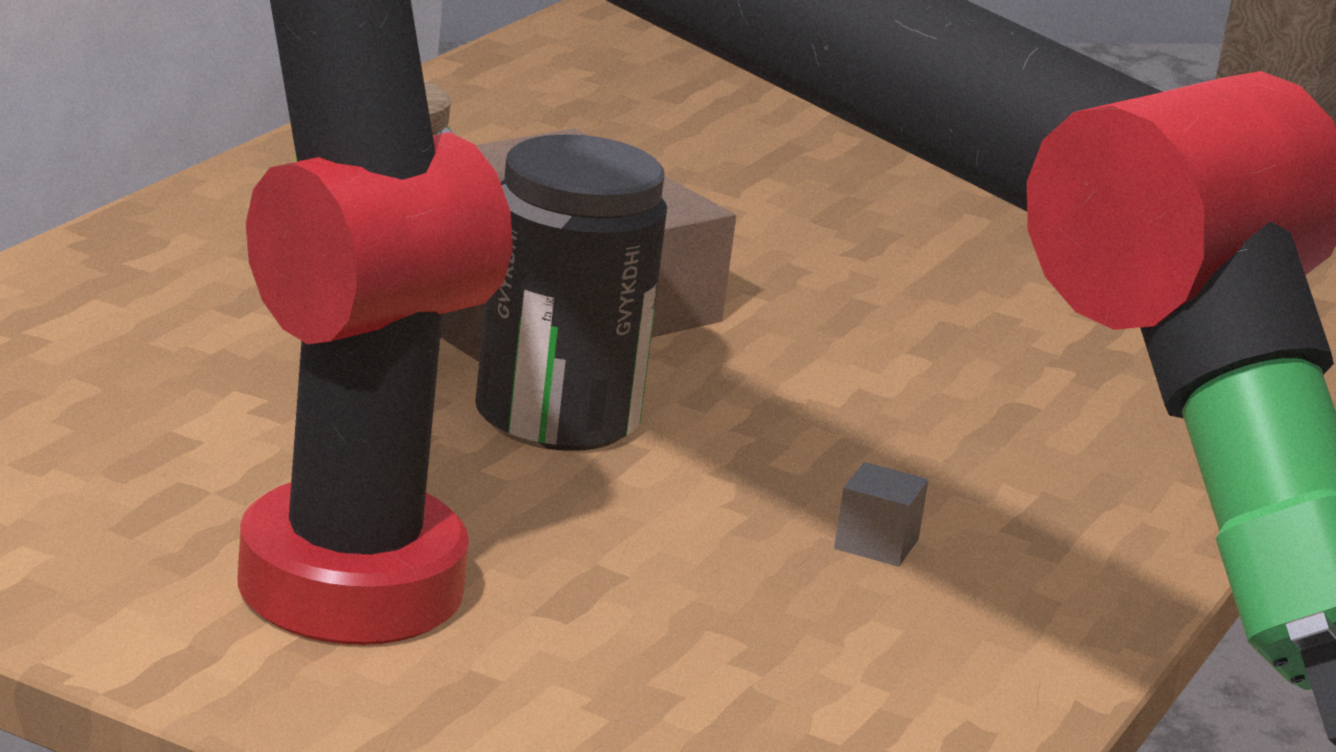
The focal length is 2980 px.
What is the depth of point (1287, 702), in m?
2.95
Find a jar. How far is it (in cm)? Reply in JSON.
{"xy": [574, 293], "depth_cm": 143.7}
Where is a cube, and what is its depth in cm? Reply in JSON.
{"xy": [881, 513], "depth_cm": 140.1}
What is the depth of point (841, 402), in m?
1.57
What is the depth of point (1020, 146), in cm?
102.5
